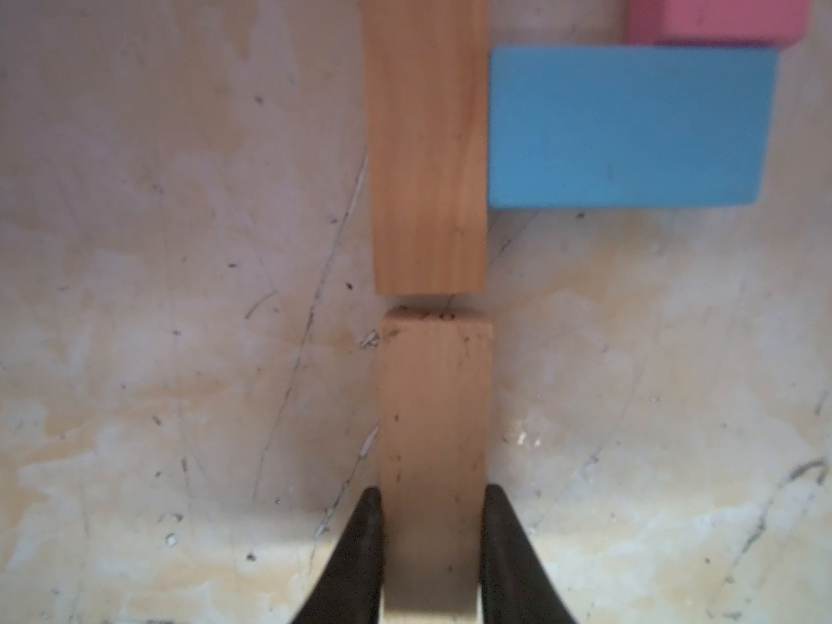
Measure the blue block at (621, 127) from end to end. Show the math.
True span ~ 5.7 cm
Opposite edges: (489, 127), (768, 128)
Span in the image = sqrt((768 - 489)**2 + (128 - 127)**2) = 279 px
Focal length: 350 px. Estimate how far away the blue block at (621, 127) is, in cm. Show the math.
Depth = focal length * true span / span in the image = 350 * 5.7 / 279 = 7.2 cm
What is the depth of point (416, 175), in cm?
7.1
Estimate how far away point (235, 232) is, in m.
0.08
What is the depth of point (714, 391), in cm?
9.7
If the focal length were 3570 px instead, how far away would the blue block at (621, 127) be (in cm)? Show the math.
Depth = focal length * true span / span in the image = 3570 * 5.7 / 279 = 72.9 cm
